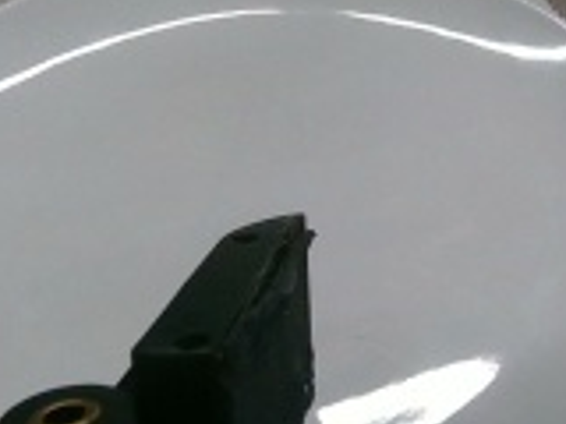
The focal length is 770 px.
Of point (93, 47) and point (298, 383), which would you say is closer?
point (298, 383)

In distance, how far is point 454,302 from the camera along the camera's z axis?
17.3 cm

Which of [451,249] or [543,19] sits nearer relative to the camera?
[451,249]

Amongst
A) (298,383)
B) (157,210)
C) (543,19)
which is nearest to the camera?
(298,383)

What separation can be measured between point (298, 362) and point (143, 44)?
161 millimetres

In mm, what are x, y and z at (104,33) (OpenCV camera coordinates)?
(-48, -50, 231)

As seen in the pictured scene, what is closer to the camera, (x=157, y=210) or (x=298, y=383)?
(x=298, y=383)

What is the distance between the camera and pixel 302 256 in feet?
0.310

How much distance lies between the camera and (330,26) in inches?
9.31

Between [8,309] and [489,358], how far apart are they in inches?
4.04

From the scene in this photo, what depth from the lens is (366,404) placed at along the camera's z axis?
157 mm

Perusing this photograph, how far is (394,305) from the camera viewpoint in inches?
6.80

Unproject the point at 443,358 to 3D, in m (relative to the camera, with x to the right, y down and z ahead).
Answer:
(0.035, 0.032, 0.163)

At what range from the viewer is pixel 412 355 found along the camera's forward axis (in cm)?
16.4

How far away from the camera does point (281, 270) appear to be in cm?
8.7

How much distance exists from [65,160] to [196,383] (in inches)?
5.73

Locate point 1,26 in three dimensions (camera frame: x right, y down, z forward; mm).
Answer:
(-72, -49, 221)

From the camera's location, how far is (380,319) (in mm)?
171

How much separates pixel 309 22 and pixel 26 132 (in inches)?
3.36

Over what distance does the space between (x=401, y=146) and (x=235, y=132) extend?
0.145 feet

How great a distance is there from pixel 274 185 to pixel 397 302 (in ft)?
0.152

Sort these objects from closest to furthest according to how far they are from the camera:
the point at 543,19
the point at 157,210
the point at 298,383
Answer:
the point at 298,383 < the point at 157,210 < the point at 543,19

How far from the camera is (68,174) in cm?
20.2
